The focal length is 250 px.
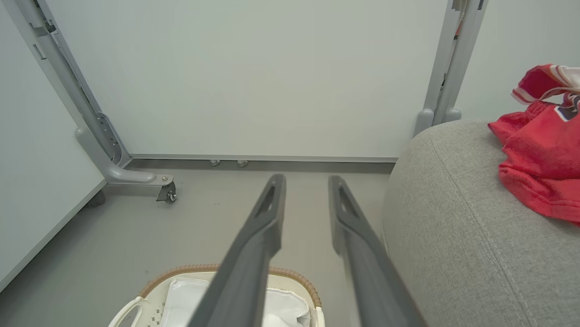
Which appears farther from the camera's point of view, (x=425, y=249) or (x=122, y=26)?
(x=122, y=26)

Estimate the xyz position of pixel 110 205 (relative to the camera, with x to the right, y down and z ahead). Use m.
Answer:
(-0.598, 0.139, 0.838)

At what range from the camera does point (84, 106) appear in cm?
77.3

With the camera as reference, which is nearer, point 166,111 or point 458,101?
point 458,101

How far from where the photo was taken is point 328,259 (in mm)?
573

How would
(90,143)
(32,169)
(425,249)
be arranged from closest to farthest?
(425,249)
(32,169)
(90,143)

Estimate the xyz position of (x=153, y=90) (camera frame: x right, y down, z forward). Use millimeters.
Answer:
(-402, -216, 766)

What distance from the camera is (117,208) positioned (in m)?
0.819

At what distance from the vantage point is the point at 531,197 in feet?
0.778

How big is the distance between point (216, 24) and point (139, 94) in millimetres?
330

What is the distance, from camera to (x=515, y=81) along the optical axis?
0.586 meters

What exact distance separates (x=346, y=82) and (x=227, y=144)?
412mm

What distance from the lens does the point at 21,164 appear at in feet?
1.850

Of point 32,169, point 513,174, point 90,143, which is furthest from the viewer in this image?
point 90,143

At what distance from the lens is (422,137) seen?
42.2 centimetres

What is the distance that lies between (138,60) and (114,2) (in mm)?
139

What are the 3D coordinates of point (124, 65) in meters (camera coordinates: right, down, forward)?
(-0.466, -0.276, 0.734)

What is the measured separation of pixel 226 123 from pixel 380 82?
45.7 centimetres

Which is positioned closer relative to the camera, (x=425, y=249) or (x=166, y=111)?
(x=425, y=249)

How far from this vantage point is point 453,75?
1.999 ft

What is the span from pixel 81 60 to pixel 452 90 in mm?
1018

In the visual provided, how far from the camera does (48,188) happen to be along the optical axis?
0.621m

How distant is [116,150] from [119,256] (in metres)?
0.408
